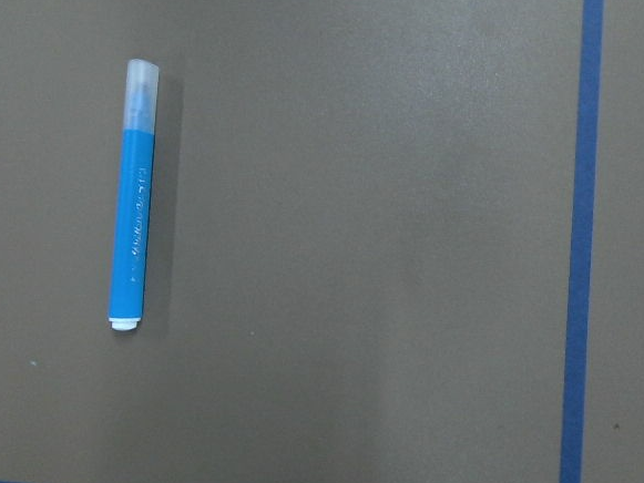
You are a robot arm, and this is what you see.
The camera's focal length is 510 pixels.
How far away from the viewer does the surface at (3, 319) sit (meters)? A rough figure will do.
0.26 meters
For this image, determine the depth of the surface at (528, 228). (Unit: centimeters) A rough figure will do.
25 centimeters
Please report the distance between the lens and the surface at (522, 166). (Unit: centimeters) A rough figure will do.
25 centimeters
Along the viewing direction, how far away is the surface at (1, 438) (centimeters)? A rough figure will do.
26 centimeters
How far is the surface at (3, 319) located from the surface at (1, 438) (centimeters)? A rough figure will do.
6 centimeters
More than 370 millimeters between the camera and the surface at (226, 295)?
no
